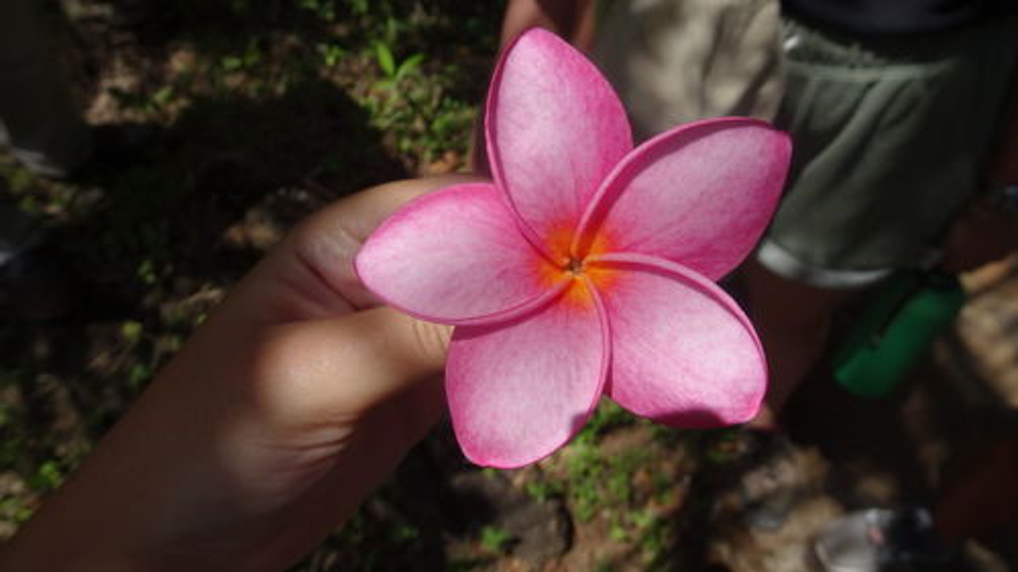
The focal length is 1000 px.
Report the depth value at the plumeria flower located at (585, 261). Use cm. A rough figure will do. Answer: 19
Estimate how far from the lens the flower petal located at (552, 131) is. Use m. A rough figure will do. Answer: 0.18
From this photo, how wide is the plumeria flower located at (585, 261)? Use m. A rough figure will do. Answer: 0.07
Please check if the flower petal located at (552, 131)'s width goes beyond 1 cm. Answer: Yes
